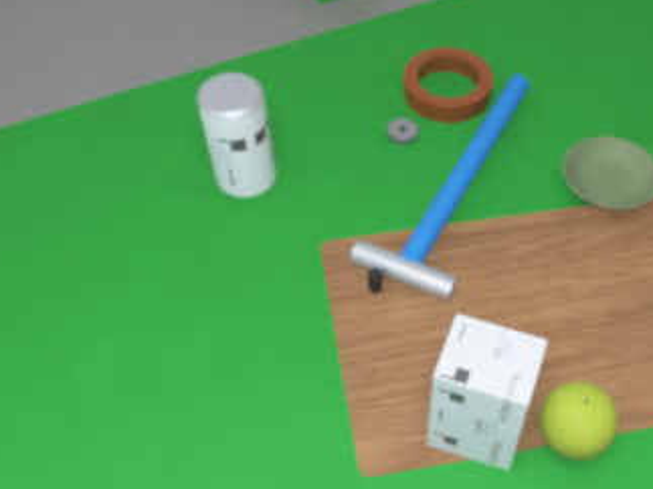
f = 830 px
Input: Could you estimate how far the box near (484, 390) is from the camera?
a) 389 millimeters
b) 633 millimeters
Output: b
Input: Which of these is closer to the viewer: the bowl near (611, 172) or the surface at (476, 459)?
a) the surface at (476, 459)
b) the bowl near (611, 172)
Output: a
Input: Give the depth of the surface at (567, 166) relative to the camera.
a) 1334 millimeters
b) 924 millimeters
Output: b
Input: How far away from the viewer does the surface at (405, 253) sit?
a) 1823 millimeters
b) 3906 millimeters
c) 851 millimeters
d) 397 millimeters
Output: c
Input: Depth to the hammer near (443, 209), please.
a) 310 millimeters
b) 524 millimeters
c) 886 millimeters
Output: c
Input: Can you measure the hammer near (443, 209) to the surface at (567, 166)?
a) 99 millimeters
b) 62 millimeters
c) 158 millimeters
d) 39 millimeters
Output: c
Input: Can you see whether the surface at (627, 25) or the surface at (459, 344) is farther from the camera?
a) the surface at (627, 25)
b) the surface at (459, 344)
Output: a
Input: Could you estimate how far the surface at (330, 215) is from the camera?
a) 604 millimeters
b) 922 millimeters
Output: b
